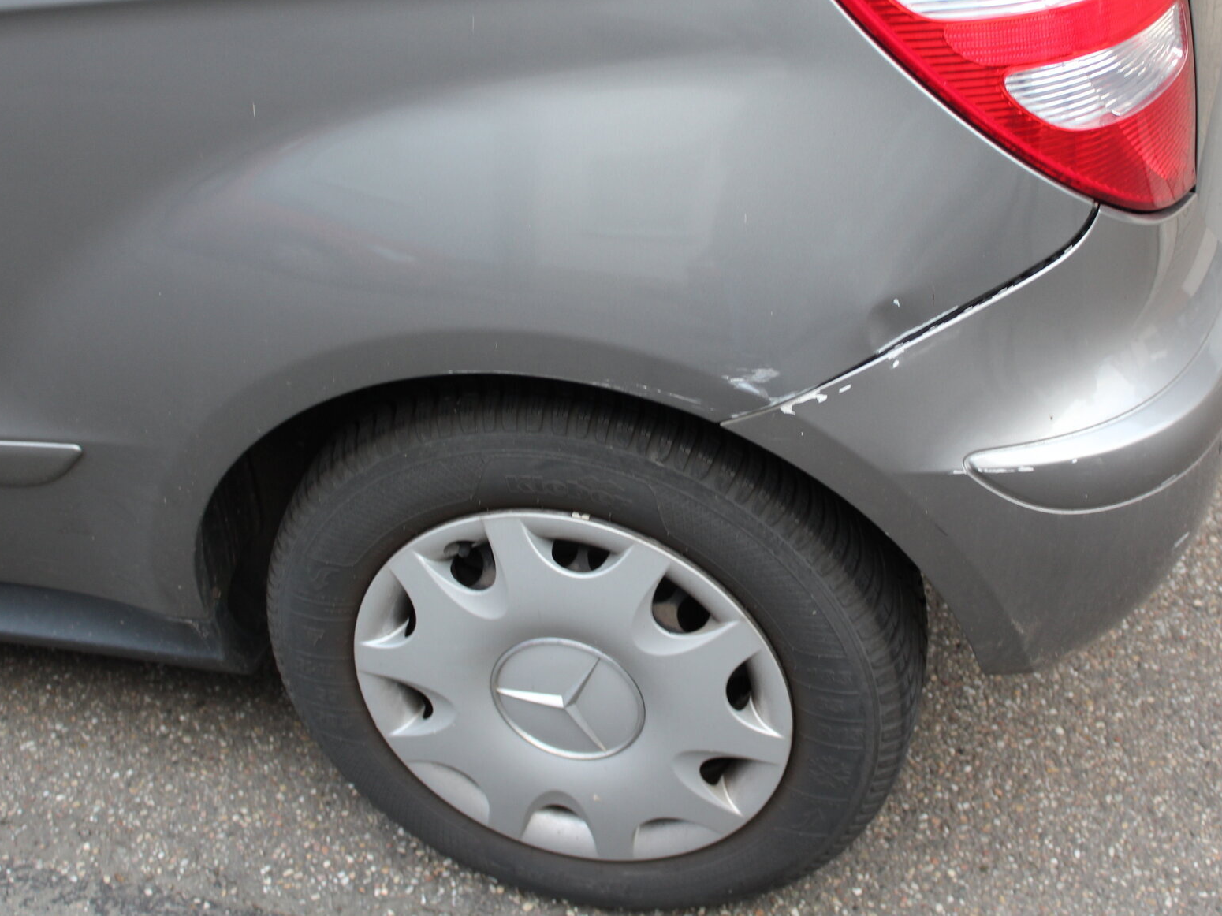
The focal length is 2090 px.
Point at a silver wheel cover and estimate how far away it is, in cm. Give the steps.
Pixel: (574, 687)
Edge pixels: (363, 599), (782, 772)
Span in pixels = sqrt((782 - 363)^2 + (772 - 599)^2) = 453 px
Physical span ≈ 41.6 cm
Depth = focal length * physical span / span in pixels = 2090 * 41.6 / 453 = 191.9 cm
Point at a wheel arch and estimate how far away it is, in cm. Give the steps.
Pixel: (309, 430)
Edge pixels: (208, 500), (864, 512)
Span in pixels = sqrt((864 - 208)^2 + (512 - 500)^2) = 656 px
Physical span ≈ 62.1 cm
Depth = focal length * physical span / span in pixels = 2090 * 62.1 / 656 = 197.8 cm
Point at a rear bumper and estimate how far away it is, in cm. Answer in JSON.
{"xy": [1069, 399], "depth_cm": 169.9}
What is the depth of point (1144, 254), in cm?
171.0
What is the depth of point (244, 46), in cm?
167.2
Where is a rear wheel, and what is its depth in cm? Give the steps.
Pixel: (596, 643)
Edge pixels: (279, 539), (903, 747)
Span in pixels = sqrt((903 - 279)^2 + (747 - 539)^2) = 658 px
Physical span ≈ 59.2 cm
Depth = focal length * physical span / span in pixels = 2090 * 59.2 / 658 = 188.0 cm
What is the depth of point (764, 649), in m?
1.833
